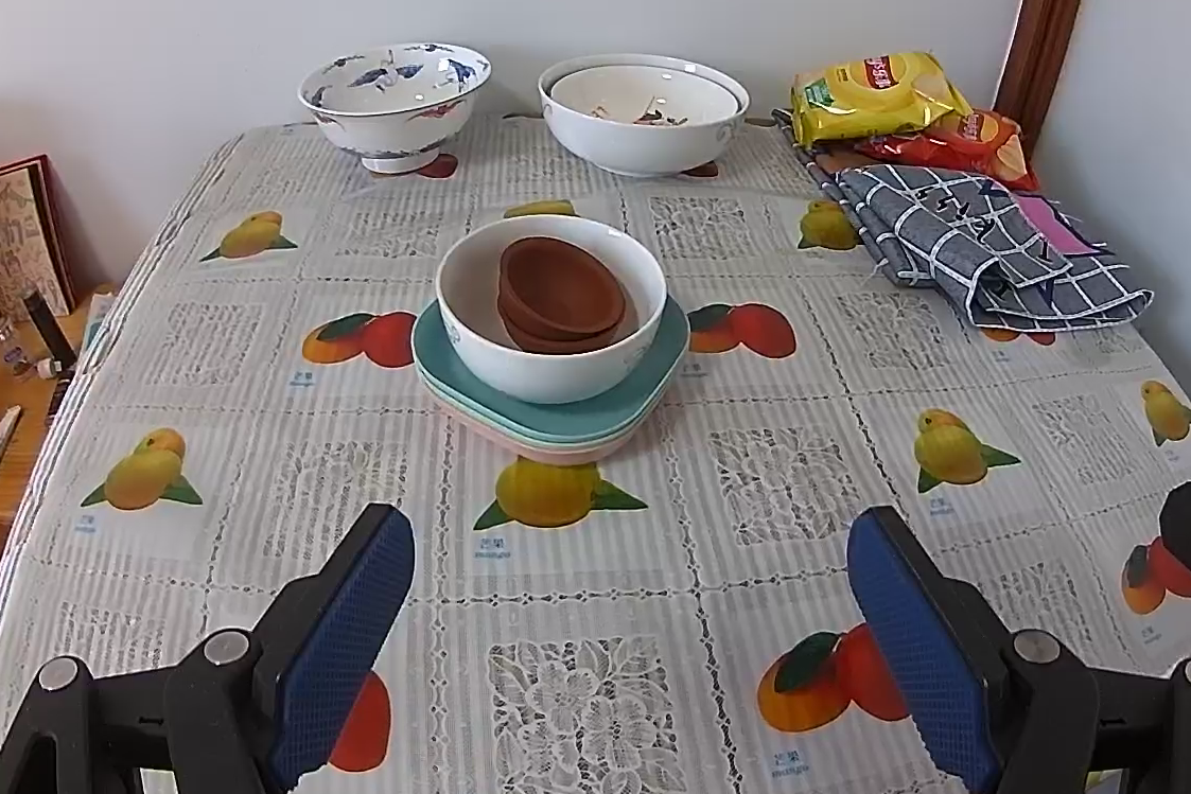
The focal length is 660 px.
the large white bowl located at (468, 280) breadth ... 11.7 centimeters
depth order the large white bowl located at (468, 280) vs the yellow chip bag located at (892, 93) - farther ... The yellow chip bag
